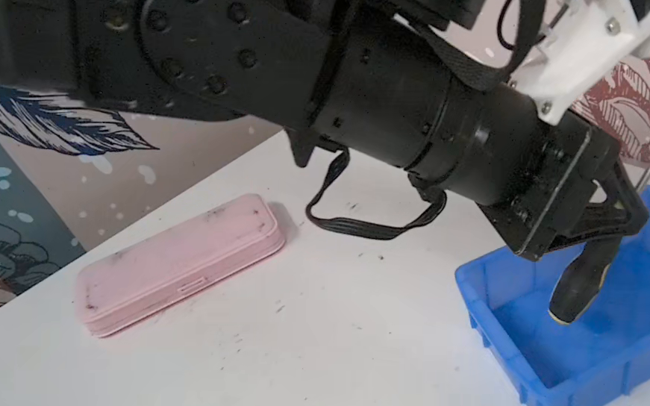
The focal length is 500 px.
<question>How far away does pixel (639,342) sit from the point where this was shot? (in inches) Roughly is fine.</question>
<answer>It's roughly 11 in from the lens.</answer>
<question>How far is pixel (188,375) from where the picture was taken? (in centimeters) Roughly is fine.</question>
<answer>Somewhere near 47 cm.</answer>
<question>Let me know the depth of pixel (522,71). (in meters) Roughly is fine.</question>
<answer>It's 0.25 m away.</answer>
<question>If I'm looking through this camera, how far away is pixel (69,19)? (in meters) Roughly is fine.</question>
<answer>About 0.18 m from the camera.</answer>
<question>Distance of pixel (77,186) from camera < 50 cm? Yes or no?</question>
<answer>No.</answer>
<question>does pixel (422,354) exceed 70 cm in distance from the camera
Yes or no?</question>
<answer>No.</answer>
